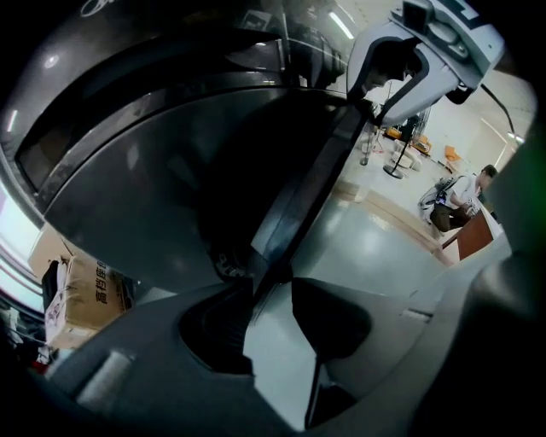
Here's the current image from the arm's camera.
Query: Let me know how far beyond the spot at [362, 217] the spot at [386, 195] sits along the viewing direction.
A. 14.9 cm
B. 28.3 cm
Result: B
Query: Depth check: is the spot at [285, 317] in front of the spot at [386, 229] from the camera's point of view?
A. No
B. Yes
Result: B
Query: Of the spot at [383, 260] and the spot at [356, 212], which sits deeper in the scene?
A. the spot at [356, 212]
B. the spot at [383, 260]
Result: A
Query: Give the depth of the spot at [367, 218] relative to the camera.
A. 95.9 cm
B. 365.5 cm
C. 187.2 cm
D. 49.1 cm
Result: A
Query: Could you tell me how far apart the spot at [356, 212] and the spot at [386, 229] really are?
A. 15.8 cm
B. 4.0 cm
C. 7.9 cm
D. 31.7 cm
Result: D
